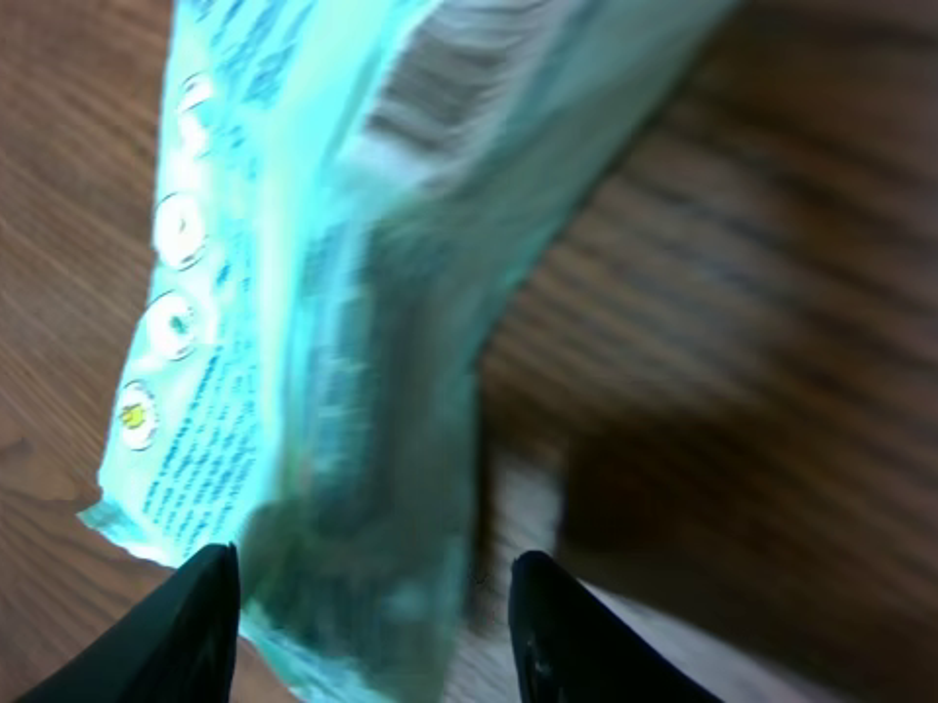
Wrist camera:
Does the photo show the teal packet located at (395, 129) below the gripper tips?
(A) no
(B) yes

A

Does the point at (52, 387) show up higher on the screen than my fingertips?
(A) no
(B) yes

B

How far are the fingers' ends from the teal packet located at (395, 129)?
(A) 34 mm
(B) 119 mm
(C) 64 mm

C

